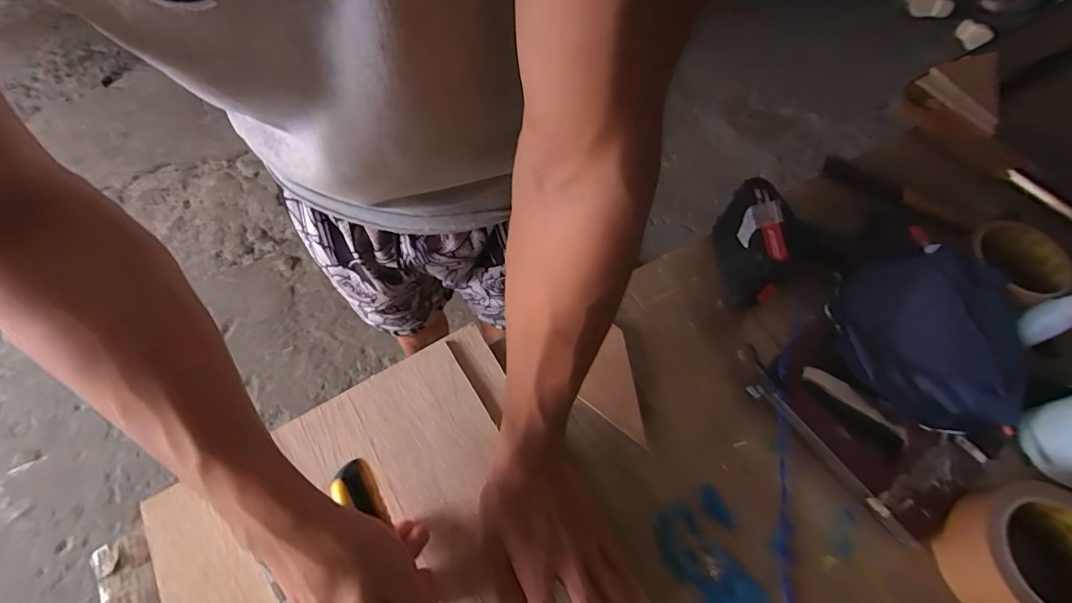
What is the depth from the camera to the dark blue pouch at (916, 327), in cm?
40.3
